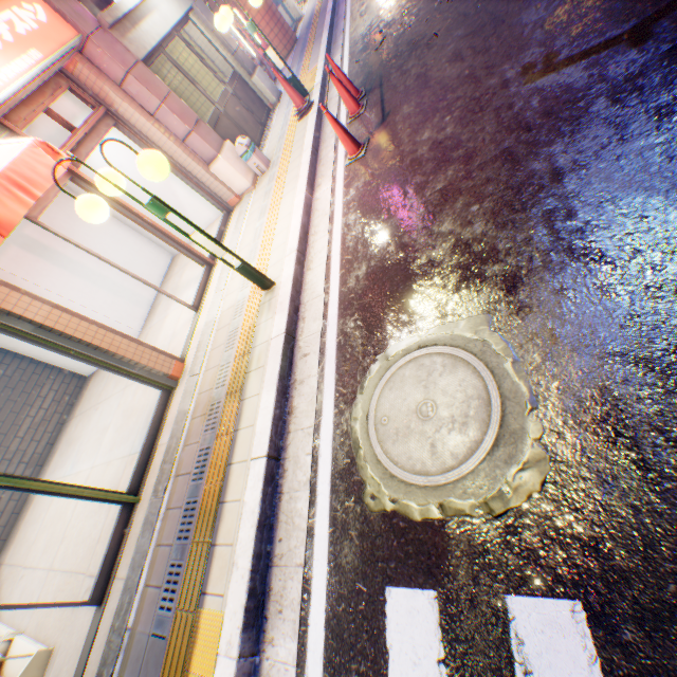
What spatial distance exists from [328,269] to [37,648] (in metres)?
5.81

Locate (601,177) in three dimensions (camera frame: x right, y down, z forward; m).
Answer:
(1.90, -1.17, 2.45)

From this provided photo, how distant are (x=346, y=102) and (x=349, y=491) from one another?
20.0 feet

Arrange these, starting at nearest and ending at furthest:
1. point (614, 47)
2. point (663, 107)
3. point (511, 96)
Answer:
point (663, 107), point (614, 47), point (511, 96)

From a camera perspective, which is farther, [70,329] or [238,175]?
[238,175]

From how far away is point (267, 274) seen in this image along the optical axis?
4879 millimetres

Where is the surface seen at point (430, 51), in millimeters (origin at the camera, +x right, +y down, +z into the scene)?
(1414, -4438, 5230)

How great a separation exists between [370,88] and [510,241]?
514 cm

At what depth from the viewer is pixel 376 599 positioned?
2141 mm

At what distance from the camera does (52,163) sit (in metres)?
3.59

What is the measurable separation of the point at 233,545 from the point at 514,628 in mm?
2154

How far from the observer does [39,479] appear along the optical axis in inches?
144

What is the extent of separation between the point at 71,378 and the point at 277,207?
7.55 m

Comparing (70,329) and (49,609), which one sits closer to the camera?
(70,329)

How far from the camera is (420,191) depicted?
3.76m

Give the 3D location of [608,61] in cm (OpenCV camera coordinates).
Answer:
(230, -235, 288)

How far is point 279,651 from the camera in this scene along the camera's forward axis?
2383 mm

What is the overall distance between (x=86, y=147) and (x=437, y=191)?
18.2 ft

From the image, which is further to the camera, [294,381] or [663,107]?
[294,381]

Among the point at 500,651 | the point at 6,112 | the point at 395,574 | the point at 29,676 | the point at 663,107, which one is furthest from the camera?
the point at 6,112

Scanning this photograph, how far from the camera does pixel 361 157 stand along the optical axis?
5.07 metres

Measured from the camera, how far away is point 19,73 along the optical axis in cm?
431

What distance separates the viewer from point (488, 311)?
2.55 m
